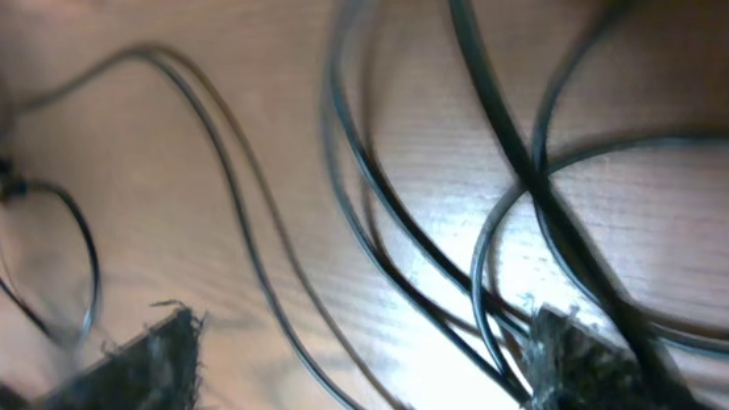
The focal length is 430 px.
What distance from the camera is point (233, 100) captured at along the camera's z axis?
217 millimetres

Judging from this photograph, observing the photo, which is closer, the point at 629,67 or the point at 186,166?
the point at 629,67

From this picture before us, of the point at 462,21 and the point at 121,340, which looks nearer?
the point at 462,21

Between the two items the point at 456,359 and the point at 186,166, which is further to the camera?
the point at 186,166

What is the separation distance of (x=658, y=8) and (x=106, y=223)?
33.8 centimetres

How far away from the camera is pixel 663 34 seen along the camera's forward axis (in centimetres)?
12.5

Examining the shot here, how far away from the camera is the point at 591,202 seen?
0.476 ft

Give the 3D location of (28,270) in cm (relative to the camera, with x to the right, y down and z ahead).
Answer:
(-32.4, 6.3, 40.1)

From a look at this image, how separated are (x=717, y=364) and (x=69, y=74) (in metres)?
0.381

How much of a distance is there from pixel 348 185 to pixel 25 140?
31.9 centimetres

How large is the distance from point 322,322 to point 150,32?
0.189 metres

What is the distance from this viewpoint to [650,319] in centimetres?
14.4

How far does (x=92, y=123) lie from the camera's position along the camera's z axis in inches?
11.36

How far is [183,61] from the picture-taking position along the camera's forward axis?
0.751ft

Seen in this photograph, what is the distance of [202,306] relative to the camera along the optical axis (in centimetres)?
27.0

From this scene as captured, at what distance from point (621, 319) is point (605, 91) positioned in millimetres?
77

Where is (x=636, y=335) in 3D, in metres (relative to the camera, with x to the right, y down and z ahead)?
(0.092, 0.044, 0.148)

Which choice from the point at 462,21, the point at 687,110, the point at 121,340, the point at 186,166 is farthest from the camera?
the point at 121,340

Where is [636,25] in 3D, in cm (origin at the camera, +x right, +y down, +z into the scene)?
(8.1, -5.4, 12.8)

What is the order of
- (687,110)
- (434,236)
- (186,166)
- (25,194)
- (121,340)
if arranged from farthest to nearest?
1. (25,194)
2. (121,340)
3. (186,166)
4. (434,236)
5. (687,110)

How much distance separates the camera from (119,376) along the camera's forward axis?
0.230 ft

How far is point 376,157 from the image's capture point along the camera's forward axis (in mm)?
183

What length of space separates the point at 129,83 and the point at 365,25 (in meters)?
0.170
